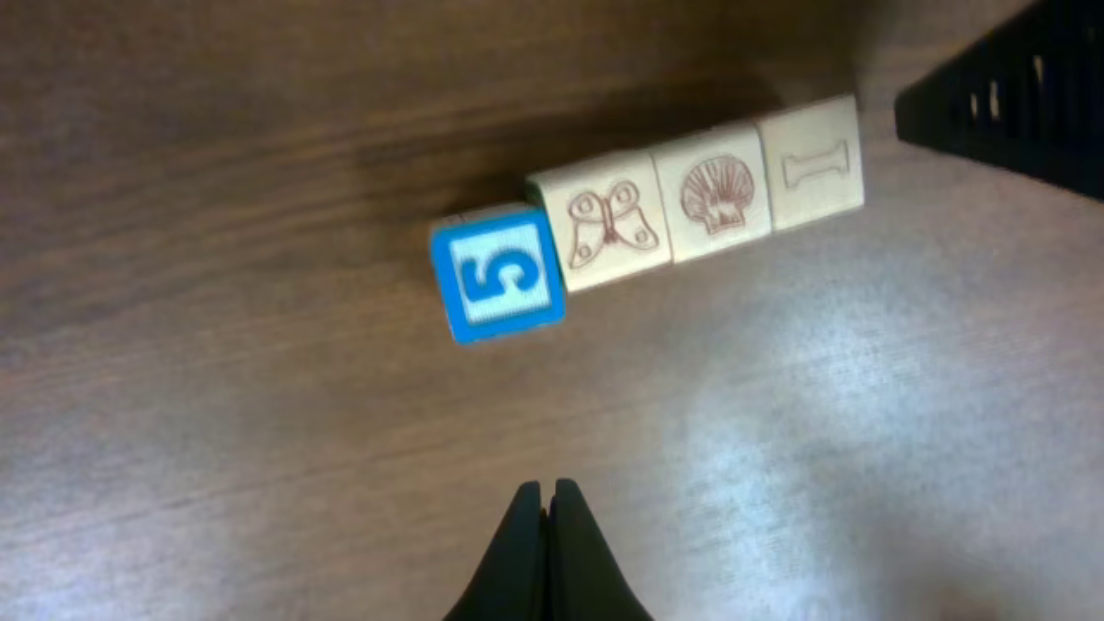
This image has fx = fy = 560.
the blue-faced block located at column 495, row 266 how wide
Options: 0.8 cm | 1.5 cm | 2.9 cm
Answer: 2.9 cm
Find the depth of the blue-faced block located at column 495, row 266.
Options: 6.6 cm | 14.0 cm | 63.3 cm | 29.8 cm
Answer: 14.0 cm
What's the z-distance of the pale block located at column 811, row 135 from the camera?
Options: 7.9 cm | 15.0 cm
Answer: 15.0 cm
